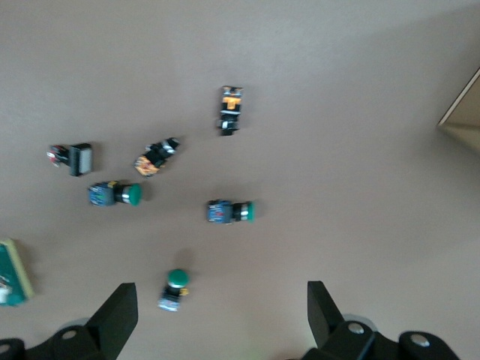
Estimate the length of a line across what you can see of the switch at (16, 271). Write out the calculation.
Actual size: about 10.2 cm
Opposite edges: (16, 249), (16, 304)
Size in the image = 304 - 249 = 55 px
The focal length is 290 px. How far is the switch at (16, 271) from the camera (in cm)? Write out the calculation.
Distance from the camera = focal length * actual size / size in the image = 290 * 10.2 / 55 = 53.8 cm
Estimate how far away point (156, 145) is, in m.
0.473
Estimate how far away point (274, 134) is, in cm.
48.8
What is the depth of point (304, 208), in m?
0.532
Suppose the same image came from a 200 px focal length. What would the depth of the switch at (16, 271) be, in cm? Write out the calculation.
Distance from the camera = focal length * actual size / size in the image = 200 * 10.2 / 55 = 37.1 cm
